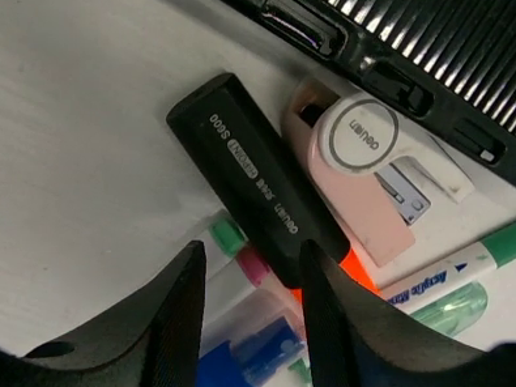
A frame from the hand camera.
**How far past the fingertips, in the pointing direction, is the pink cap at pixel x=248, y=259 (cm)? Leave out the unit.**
0.8

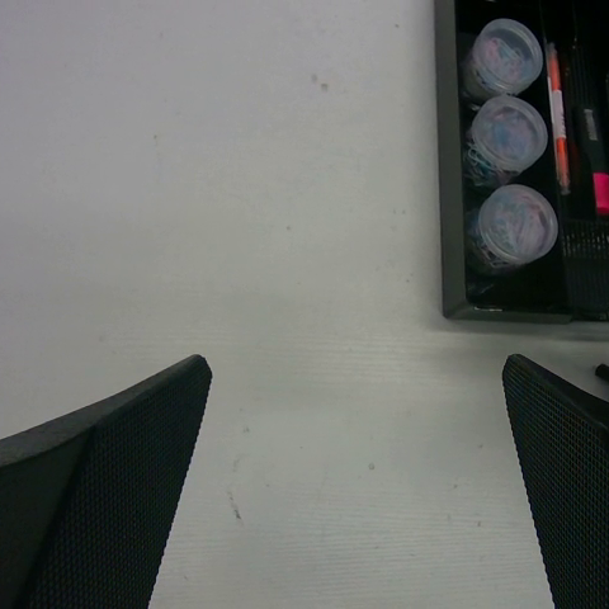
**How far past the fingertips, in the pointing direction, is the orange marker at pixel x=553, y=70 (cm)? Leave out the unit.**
38.7

